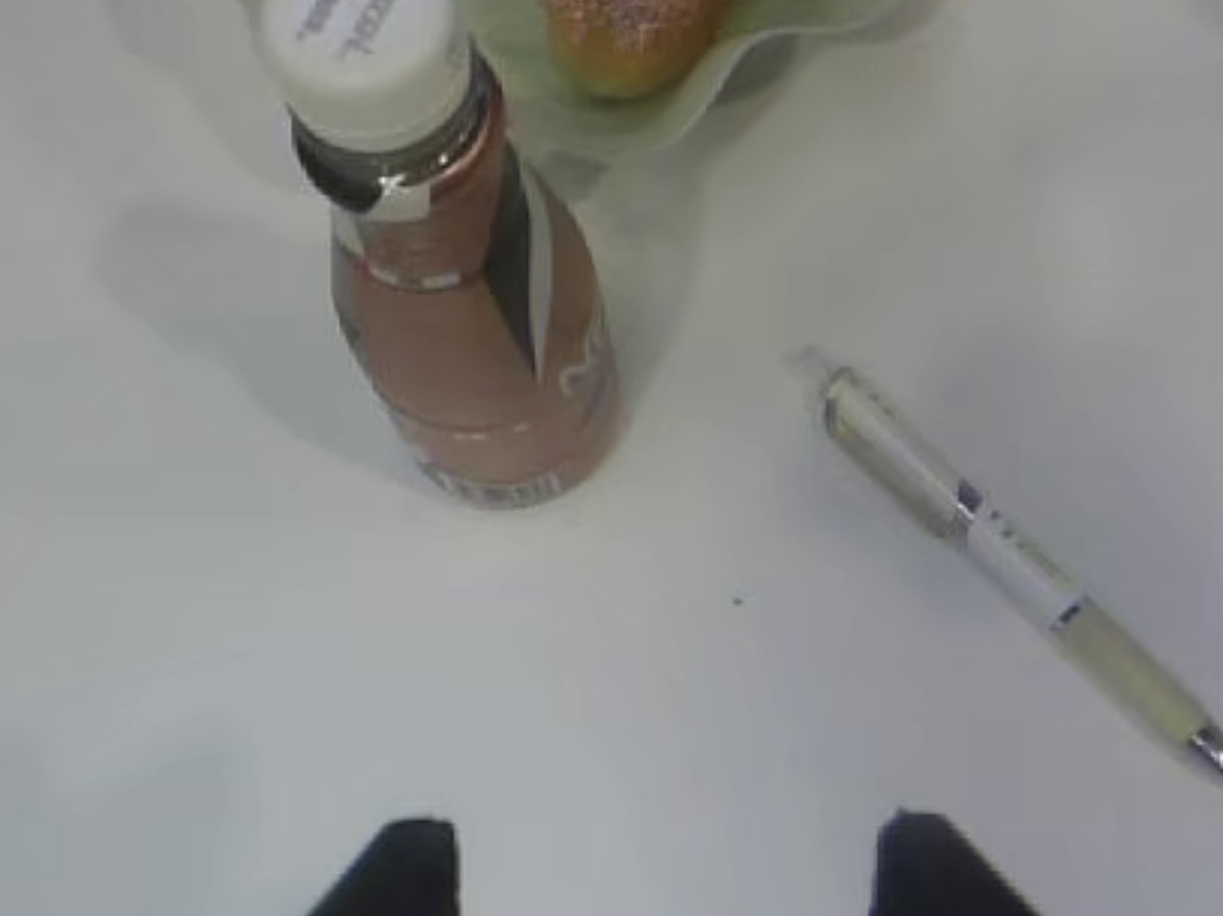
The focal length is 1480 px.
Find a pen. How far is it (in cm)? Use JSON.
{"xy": [857, 418], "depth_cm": 37.4}
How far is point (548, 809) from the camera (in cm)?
35.7
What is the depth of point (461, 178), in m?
0.26
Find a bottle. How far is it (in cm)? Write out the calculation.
Position in the image: (464, 265)
Edge pixels: (331, 272), (532, 171)
Size in pixels = √((532 - 331)² + (272 - 171)²) = 225 px
Physical size ≈ 4.5 cm
Distance = focal length · physical size / size in pixels = 1480 · 4.5 / 225 = 29.6 cm
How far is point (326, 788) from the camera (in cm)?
36.4
